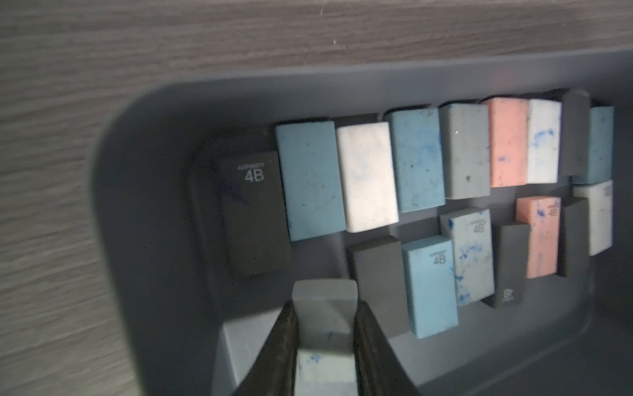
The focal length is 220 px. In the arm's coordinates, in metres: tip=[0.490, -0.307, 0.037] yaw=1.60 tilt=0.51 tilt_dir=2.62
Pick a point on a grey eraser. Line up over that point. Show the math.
Grey eraser: pixel (323, 329)
Going straight down, the gripper lands at: (322, 315)
Error right in the image ≈ -0.003 m
Error up in the image ≈ 0.002 m
Image right, in the arm's axes = (cos(yaw), sin(yaw)) = (cos(1.60), sin(1.60)) = (-0.029, 1.000)
Image up, in the arm's axes = (-sin(yaw), cos(yaw)) = (-1.000, -0.029)
Move = error right · image right + error up · image up = -0.003 · (-0.029, 1.000) + 0.002 · (-1.000, -0.029) = (-0.002, -0.003) m
Goal = tip + move = (0.490, -0.307) + (-0.002, -0.003) = (0.488, -0.310) m
Distance to move = √((-0.002)² + (-0.003)²) = 0.004 m
Lined up before moving (within 0.02 m)? 0.004 < 0.02, so yes
